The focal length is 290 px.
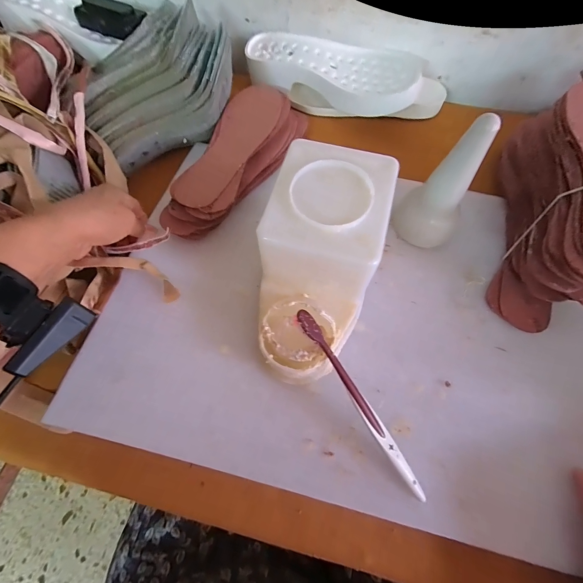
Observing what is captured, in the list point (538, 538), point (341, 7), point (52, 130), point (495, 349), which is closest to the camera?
point (538, 538)

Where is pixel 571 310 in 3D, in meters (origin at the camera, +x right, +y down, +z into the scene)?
(0.294, 0.020, 0.310)

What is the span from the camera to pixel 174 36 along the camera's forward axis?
383 millimetres

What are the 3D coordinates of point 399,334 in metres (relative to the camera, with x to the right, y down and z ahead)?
(0.113, 0.046, 0.309)

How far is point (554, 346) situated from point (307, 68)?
471 millimetres

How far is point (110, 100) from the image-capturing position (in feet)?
1.273

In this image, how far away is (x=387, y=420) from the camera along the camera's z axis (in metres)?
0.278

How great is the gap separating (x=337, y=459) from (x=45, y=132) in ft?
1.576

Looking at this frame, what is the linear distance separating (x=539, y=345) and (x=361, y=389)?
191 mm

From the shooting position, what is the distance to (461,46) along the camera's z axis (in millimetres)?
405

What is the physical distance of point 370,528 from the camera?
25.2cm

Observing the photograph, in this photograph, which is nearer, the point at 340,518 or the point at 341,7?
the point at 340,518

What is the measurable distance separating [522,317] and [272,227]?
11.18 inches

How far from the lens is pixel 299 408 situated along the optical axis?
278mm

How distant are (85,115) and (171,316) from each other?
0.291m

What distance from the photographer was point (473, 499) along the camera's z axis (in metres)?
0.254

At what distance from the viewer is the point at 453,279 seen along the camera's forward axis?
33.0 centimetres

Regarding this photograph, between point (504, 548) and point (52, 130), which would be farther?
point (52, 130)

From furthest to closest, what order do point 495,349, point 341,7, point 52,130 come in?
point 341,7 > point 52,130 > point 495,349

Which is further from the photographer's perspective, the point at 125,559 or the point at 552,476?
the point at 125,559

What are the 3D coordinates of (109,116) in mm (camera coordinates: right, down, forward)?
(-232, -223, 377)

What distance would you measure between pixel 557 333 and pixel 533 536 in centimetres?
18.7

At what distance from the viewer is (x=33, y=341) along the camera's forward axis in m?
0.239
